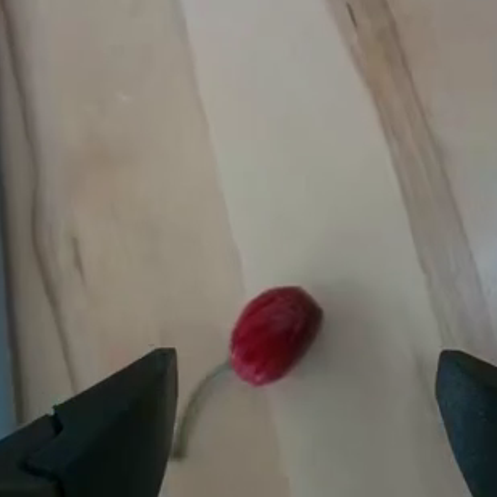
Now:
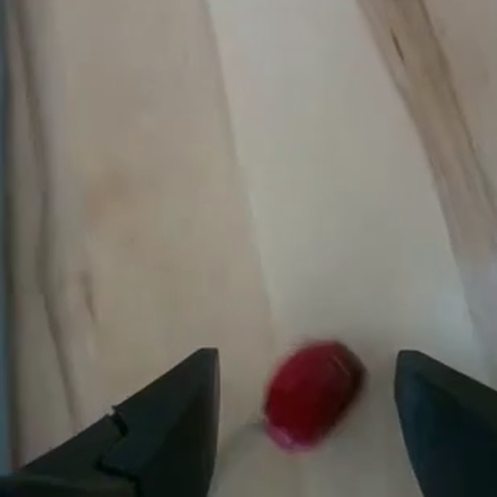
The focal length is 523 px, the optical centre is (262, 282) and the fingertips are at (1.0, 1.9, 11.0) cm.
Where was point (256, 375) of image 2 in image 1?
[228, 320]
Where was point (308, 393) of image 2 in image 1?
[271, 332]
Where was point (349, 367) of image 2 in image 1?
[307, 308]
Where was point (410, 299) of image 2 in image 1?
[365, 249]
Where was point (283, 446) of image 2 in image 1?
[251, 382]
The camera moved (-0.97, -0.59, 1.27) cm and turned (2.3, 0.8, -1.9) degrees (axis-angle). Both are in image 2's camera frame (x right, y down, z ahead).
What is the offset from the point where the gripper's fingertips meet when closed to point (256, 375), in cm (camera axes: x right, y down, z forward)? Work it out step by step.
In image 1: (228, 320)
Lens distortion: small
Without the rotation = (228, 320) rotated by (-2.3, -0.8, 1.9) degrees = (219, 340)
Disparity in x = 219 - 256 = -37 px
Pixels from centre = 219 - 262 = -43 px
Depth = (focal length · move right - pixels from centre · move ahead) / disparity = (523 · (-0.97) - (-43) · 1.27) / (-37) = (-507.31 - (-54.61)) / (-37) = -452.7 / (-37) = 12.2 cm
Right of the camera = (x - centre x) · depth / focal length = (256 - 262) · 12.2 / 523 = -0.1 cm
Down from the camera = (y - centre y) · depth / focal length = (375 - 282) · 12.2 / 523 = 2.2 cm
From the fingertips = (right, down, depth) - fingertips = (-0.1, 2.2, 12.2) - (1.0, 1.9, 11.0) = (-1.1, 0.3, 1.2) cm
Between the fingers? maybe
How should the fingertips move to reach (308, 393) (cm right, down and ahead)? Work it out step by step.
In image 1: (271, 332)
Lens distortion: small
Without the rotation = (271, 332) rotated by (-2.3, -0.8, 1.9) degrees = (262, 353)
Disparity in x = 262 - 308 = -46 px
Pixels from centre = 262 - 262 = 0 px
Depth = (focal length · move right - pixels from centre · move ahead) / disparity = (523 · (-0.97) - 0 · 1.27) / (-46) = (-507.31 - 0) / (-46) = -507.31 / (-46) = 11.0 cm
Right of the camera = (x - centre x) · depth / focal length = (308 - 262) · 11.0 / 523 = 1.0 cm
Down from the camera = (y - centre y) · depth / focal length = (393 - 282) · 11.0 / 523 = 2.3 cm
From the fingertips = (right, down, depth) - fingertips = (1.0, 2.3, 11.0) - (1.0, 1.9, 11.0) = (0.0, 0.4, 0.0) cm
Between the fingers? yes
